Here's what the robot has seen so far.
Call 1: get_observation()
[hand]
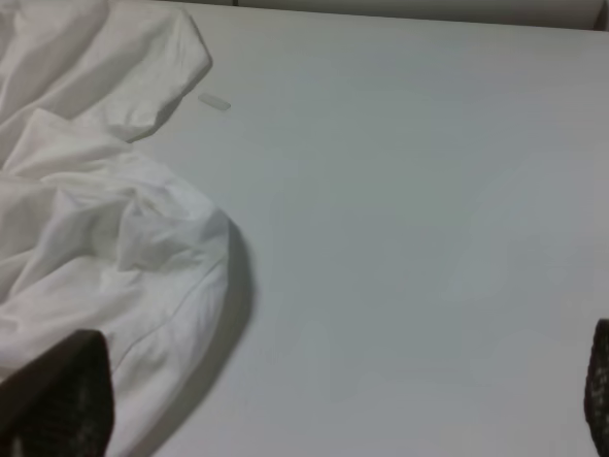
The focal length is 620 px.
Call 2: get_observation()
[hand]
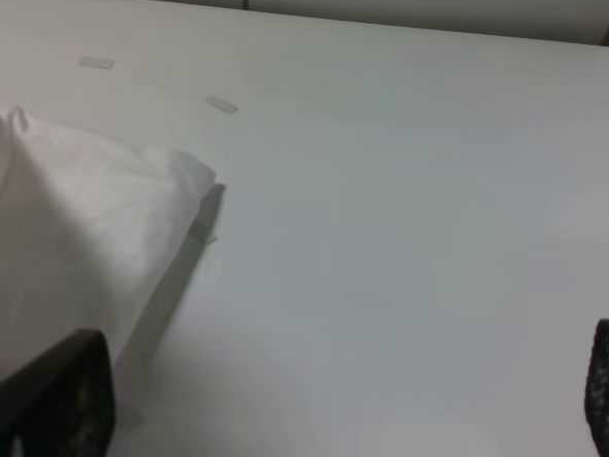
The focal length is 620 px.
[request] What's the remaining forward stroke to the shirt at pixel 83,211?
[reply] 29.6 centimeters
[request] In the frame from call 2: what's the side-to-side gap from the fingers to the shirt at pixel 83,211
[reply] left by 17.0 centimeters
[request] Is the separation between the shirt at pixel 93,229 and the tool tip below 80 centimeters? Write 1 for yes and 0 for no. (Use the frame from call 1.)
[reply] 1
